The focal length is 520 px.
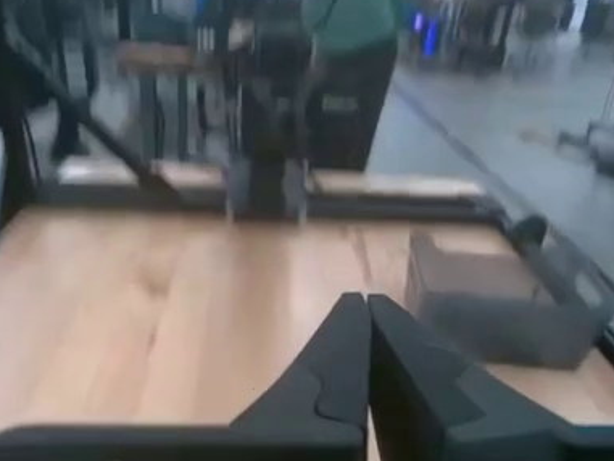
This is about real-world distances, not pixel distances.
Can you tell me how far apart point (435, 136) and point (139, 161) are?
341.0 centimetres

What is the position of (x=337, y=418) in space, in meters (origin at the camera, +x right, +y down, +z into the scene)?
(0.004, 0.022, 0.060)

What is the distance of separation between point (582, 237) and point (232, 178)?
105.39 inches

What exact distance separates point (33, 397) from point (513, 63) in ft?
18.009

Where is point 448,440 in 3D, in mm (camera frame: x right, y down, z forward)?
(16, 23, 57)

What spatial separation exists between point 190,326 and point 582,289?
420mm

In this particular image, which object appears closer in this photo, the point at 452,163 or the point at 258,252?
the point at 258,252

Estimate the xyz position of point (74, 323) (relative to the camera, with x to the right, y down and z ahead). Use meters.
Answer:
(-0.237, 0.095, 0.531)

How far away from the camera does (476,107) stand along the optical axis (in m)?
4.845

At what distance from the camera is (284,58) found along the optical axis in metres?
0.568

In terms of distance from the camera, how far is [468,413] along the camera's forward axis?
61 millimetres

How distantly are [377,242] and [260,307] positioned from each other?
23.4cm

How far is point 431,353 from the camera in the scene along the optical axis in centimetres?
7.8

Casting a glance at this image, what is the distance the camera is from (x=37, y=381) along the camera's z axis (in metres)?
0.455

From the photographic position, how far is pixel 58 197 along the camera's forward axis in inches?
29.91

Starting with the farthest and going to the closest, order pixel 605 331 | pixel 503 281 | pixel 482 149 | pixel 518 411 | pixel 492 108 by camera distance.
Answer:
pixel 492 108 → pixel 482 149 → pixel 503 281 → pixel 605 331 → pixel 518 411

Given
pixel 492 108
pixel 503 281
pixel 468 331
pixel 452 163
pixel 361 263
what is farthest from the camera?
pixel 492 108

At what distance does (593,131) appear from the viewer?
4315 mm

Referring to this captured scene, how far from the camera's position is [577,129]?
180.78 inches

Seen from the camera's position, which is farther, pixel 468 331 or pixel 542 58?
pixel 542 58

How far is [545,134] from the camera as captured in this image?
446.6cm

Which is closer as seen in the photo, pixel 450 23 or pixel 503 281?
pixel 503 281

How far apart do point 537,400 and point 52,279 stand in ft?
1.738
